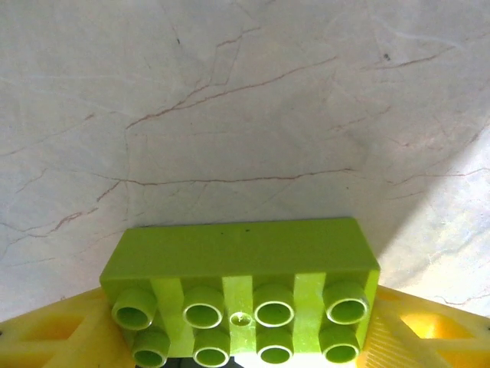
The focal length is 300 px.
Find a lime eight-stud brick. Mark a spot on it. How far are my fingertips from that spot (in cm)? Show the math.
Where the fingertips would meet: pixel (243, 298), depth ≈ 9.3 cm
Lime eight-stud brick: pixel (281, 289), depth ≈ 7.0 cm
Ahead = object depth - fingertip depth = 7.0 - 9.3 = -2.3 cm
Right of the fingertips ≈ 0.9 cm
Down from the fingertips ≈ -1.1 cm
Distance = √(ahead² + right² + down²) = √((-2.3)² + 0.9² + (-1.1)²) = 2.7 cm
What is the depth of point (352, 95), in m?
0.065
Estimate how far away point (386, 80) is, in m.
0.064
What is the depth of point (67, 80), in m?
0.066
